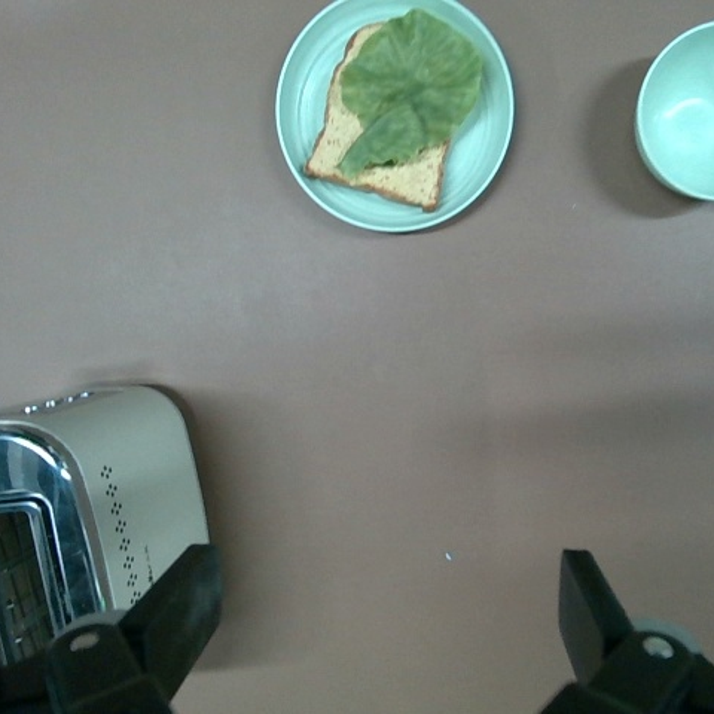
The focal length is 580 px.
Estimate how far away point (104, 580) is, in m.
0.38
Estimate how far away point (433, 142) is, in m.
0.48
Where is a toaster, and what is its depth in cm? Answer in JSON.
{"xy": [73, 491], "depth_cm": 36.4}
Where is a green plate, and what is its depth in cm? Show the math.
Pixel: (479, 145)
Edges: (277, 116), (513, 116)
Size in pixels = 513 - 277 = 236 px
True size ≈ 20.0 cm
Distance from the camera = focal length × true size / size in pixels = 580 × 20.0 / 236 = 49.2 cm
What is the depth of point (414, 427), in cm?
53.1
